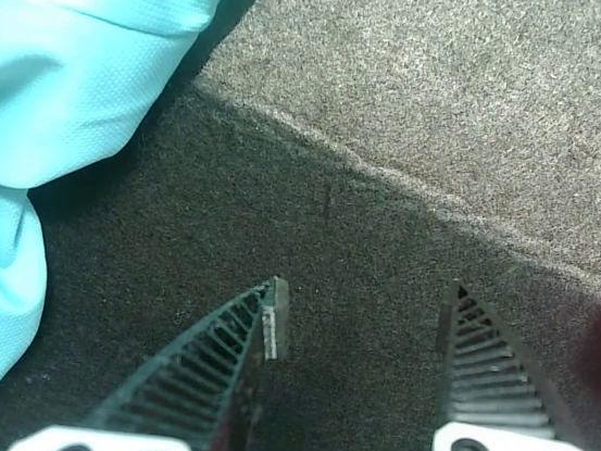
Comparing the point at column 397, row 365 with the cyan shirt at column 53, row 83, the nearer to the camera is the cyan shirt at column 53, row 83.
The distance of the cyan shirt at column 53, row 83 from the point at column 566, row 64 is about 17.7 cm.
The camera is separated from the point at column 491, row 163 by 18.4 cm.
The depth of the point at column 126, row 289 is 19.3 cm.
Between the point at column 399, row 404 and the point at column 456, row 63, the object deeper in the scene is the point at column 399, row 404.
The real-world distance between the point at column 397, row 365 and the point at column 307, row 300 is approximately 4.7 cm.
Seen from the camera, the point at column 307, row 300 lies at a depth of 19.4 cm.
